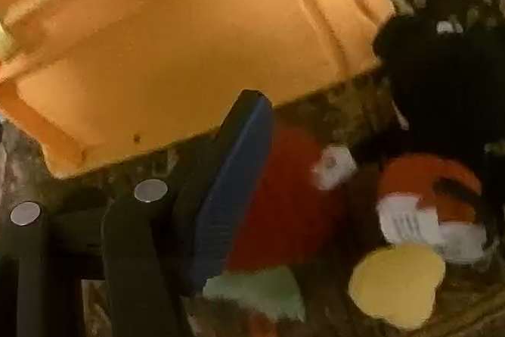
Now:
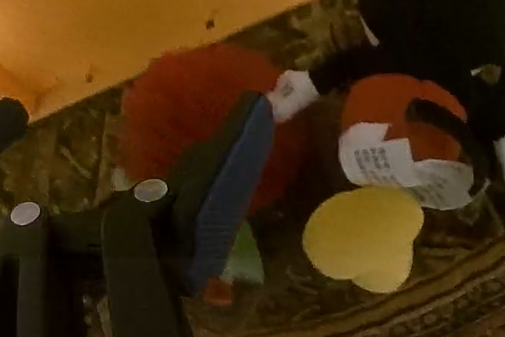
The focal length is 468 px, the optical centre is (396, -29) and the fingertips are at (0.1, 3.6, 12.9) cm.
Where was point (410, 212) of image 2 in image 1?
[434, 263]
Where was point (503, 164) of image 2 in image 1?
out of view
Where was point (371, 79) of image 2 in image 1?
[404, 158]
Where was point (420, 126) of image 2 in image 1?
[444, 196]
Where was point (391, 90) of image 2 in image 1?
[420, 168]
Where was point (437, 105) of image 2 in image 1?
[458, 181]
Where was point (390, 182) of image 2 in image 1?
[420, 241]
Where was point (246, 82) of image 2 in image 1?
[297, 158]
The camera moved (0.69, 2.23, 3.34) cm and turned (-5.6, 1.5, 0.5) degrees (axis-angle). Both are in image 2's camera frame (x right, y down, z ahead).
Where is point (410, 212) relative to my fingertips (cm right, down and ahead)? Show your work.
Match in image 1: (434, 263)
Lens distortion: too large to triangulate
Depth by eye ≈ 12.7 cm
Right of the camera ≈ 0.4 cm
Down from the camera ≈ 7.2 cm
From the fingertips = (right, down, depth) - fingertips = (0.4, 7.2, 12.7) - (0.1, 3.6, 12.9) = (0.3, 3.6, -0.2) cm
Is that point where the fingertips would close? no
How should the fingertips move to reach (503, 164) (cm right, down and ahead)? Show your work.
Match in image 1: out of view, so can't triangulate
Depth by eye ≈ 16.1 cm
Right of the camera ≈ 4.0 cm
Down from the camera ≈ 7.2 cm
From the fingertips = (right, down, depth) - fingertips = (4.0, 7.2, 16.1) - (0.1, 3.6, 12.9) = (3.9, 3.6, 3.2) cm
Is that point where the fingertips would close? no
